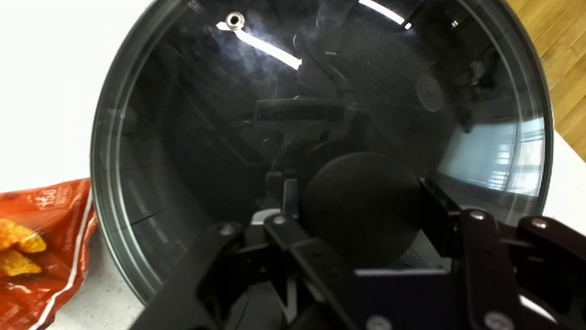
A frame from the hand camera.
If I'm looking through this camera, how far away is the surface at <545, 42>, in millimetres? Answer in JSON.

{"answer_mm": 1149}

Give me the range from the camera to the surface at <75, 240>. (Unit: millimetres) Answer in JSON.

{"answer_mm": 229}

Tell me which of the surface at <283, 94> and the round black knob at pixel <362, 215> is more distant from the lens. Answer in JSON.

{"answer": "surface at <283, 94>"}

